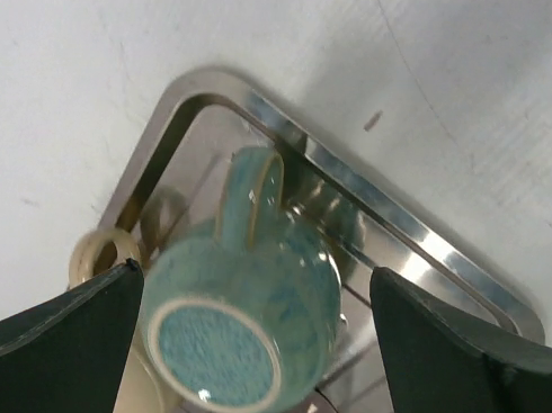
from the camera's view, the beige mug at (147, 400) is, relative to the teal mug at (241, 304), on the left.
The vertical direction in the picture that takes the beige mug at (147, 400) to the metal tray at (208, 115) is up.
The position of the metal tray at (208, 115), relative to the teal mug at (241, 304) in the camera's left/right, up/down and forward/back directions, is 2.2 cm to the left, 9.7 cm up and 6.0 cm forward.
